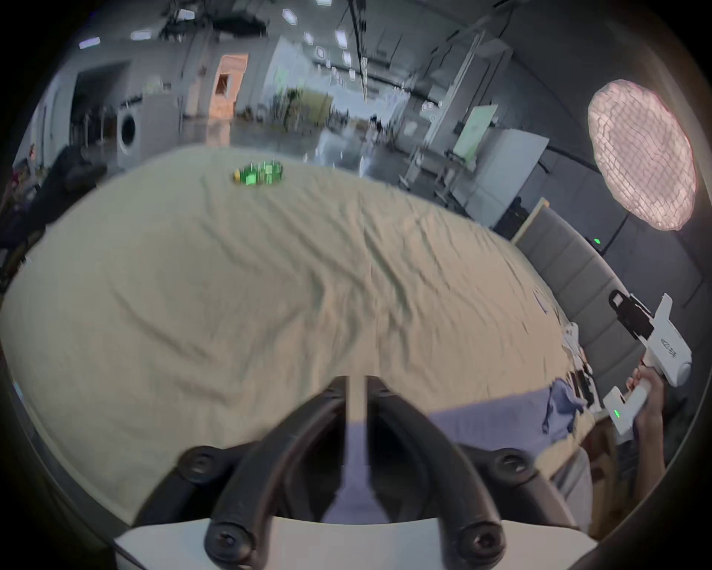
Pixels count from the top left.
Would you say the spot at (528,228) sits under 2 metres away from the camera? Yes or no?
yes
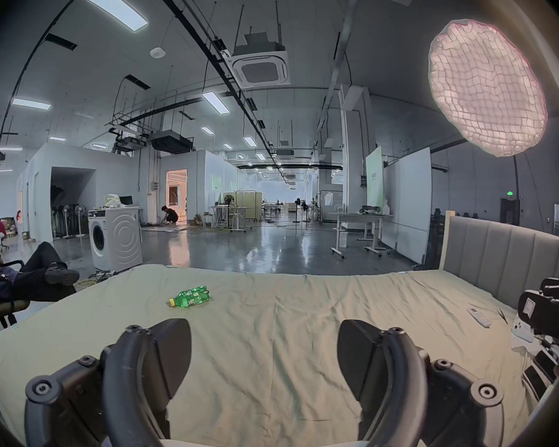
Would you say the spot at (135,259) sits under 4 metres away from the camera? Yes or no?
yes
